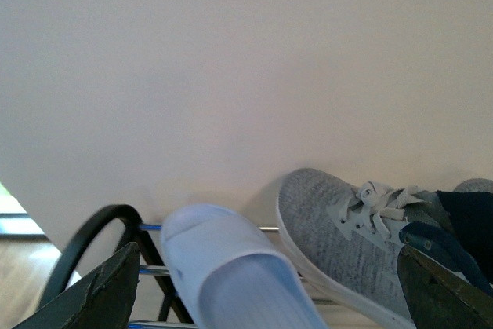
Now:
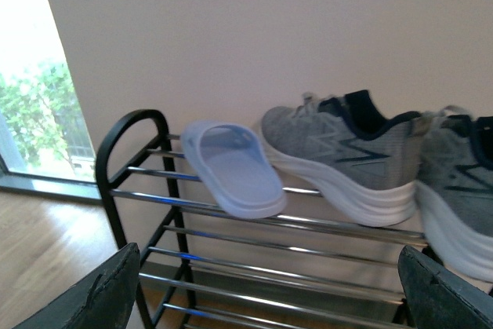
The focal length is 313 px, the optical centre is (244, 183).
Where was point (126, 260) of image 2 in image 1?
on the gripper
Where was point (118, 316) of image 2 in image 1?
on the gripper
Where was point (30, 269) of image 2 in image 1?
out of view
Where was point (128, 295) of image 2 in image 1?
on the gripper
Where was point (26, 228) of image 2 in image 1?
out of view
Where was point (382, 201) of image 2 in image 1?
out of view
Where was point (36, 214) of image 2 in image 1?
out of view
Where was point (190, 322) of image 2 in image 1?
out of view
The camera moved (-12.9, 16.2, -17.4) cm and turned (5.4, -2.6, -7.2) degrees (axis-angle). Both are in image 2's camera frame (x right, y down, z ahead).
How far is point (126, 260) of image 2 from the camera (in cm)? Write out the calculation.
Same point in image 1: it moves with the camera, so can't triangulate
Depth ≈ 8.8 cm
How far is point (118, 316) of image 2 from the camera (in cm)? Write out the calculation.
Same point in image 1: it moves with the camera, so can't triangulate
Depth ≈ 8.5 cm
